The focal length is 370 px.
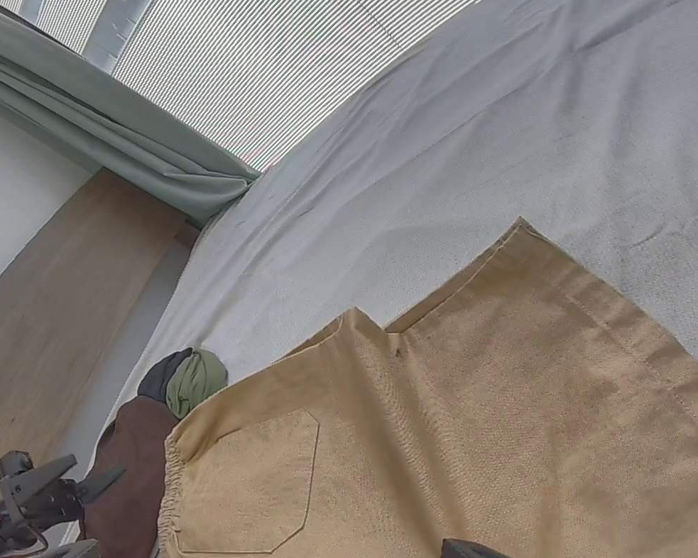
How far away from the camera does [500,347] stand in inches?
9.19

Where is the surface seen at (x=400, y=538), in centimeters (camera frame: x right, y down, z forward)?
(3.7, 14.8, 18.4)

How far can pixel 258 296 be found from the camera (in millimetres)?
572

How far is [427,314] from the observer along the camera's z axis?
11.44 inches

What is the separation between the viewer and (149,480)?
38.0cm

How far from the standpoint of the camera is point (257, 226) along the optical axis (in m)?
0.824

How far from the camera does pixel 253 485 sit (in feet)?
0.849

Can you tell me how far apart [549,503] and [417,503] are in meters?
0.076

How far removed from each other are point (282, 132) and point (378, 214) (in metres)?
0.950

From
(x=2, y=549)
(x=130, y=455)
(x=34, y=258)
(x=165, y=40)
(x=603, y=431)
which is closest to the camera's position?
(x=603, y=431)

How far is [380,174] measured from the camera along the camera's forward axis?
1.792ft

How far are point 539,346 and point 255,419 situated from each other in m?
0.246

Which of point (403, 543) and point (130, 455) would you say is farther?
point (130, 455)

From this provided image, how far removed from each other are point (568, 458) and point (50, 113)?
1.558m

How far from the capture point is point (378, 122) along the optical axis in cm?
72.6

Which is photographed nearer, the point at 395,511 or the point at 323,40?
the point at 395,511

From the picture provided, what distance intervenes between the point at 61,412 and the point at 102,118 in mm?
972

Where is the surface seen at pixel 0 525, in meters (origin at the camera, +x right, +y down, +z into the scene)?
(-0.346, 0.235, 0.206)

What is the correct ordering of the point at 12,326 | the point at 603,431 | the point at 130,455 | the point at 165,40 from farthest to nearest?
1. the point at 165,40
2. the point at 12,326
3. the point at 130,455
4. the point at 603,431

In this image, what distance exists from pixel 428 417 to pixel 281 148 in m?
1.249

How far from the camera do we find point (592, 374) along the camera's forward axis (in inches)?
7.16

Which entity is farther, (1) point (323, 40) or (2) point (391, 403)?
(1) point (323, 40)

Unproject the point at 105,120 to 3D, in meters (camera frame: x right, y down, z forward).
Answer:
(-0.786, -0.585, 1.064)
